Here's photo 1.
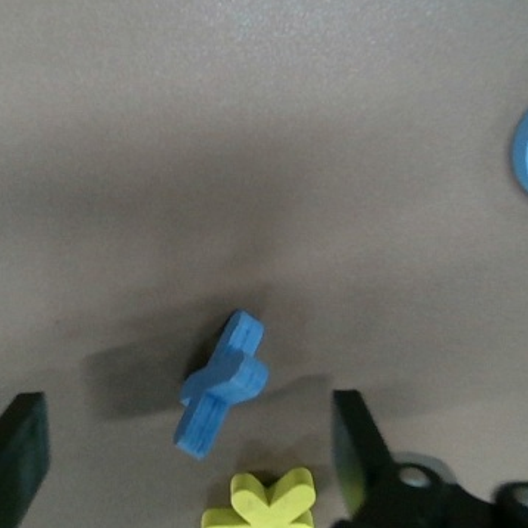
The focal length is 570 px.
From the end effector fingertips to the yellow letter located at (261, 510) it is 34 mm.
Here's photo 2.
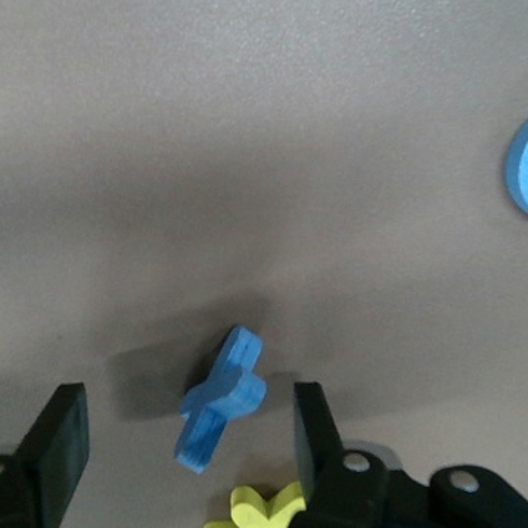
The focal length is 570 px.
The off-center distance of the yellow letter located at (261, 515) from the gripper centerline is 20 mm to the right.
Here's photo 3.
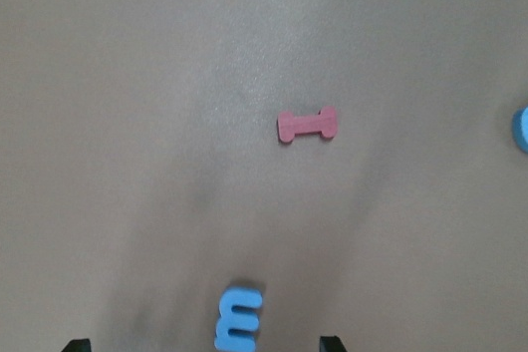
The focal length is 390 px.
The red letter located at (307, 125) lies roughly 124 mm from the fingertips.
